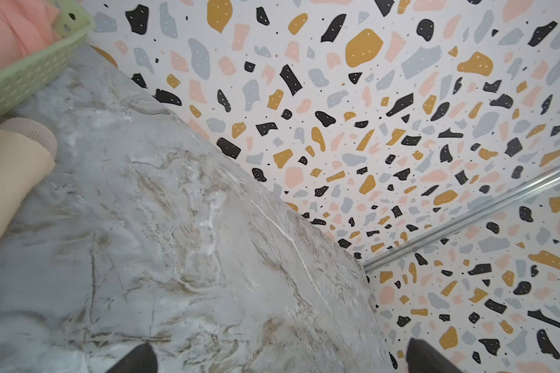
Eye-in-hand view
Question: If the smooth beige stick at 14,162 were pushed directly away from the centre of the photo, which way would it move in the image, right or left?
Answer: left

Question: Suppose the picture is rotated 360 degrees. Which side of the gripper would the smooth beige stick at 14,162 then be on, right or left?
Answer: left

